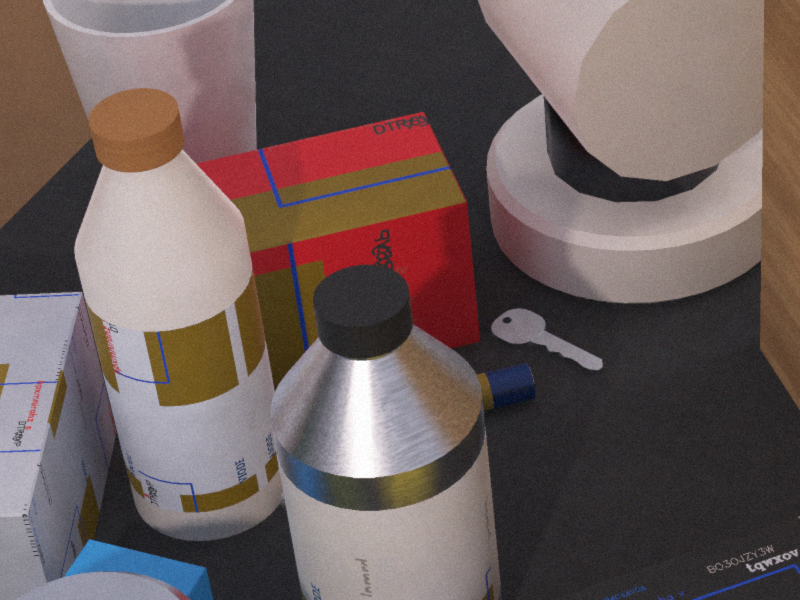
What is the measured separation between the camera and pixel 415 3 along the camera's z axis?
1.085 meters

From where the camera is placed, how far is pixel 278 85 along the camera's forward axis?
1.041 meters

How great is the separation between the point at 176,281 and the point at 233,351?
0.041 metres

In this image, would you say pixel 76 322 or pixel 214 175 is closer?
pixel 76 322

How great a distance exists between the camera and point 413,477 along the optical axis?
686 mm

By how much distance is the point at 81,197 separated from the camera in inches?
38.85

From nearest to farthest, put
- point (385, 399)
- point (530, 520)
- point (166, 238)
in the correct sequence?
1. point (385, 399)
2. point (166, 238)
3. point (530, 520)

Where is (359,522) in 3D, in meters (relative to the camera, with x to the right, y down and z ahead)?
(-0.013, 0.071, 0.696)

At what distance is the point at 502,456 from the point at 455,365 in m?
0.136

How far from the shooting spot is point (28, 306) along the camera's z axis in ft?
2.666

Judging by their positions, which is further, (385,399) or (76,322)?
(76,322)

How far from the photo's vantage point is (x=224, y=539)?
0.813 m

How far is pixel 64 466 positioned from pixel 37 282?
17.9 centimetres

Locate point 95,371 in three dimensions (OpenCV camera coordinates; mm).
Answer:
(-115, 27, 833)

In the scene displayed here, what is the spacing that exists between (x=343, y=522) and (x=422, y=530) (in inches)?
1.00

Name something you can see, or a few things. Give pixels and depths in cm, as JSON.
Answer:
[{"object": "key", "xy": [534, 334], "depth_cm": 88.0}]

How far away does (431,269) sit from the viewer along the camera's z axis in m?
0.855

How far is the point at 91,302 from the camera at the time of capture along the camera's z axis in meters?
0.757
